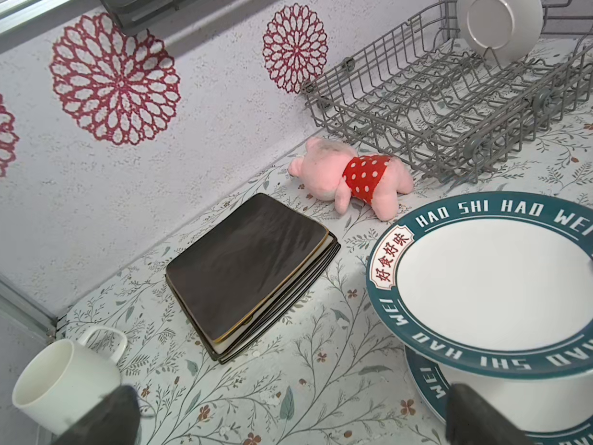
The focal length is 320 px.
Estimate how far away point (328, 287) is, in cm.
44.4
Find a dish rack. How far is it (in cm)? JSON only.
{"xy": [421, 98], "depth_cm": 69.1}
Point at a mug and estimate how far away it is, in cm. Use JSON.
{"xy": [69, 376], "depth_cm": 38.9}
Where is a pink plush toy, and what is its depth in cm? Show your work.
Location: (338, 176)
Opposite edges: (340, 213), (357, 155)
Span in pixels = √((357 - 340)² + (213 - 155)²) = 60 px
Actual span ≈ 9.1 cm
Depth = focal length · actual span / span in pixels = 320 · 9.1 / 60 = 48.5 cm
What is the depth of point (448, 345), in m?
0.229
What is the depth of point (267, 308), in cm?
39.7
